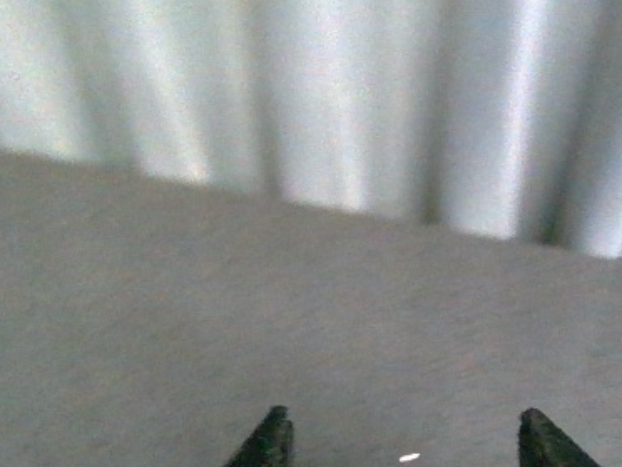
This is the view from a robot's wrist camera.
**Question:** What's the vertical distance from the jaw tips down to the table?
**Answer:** approximately 0.244 meters

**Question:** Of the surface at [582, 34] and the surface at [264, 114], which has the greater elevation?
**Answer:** the surface at [582, 34]

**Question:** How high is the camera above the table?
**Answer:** approximately 0.325 meters

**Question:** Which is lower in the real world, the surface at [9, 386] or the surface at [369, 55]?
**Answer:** the surface at [9, 386]

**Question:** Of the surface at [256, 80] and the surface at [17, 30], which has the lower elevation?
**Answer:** the surface at [256, 80]

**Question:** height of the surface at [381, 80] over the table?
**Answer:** approximately 0.140 meters

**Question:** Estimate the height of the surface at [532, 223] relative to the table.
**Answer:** approximately 0.040 meters

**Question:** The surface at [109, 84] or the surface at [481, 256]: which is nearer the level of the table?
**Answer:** the surface at [481, 256]

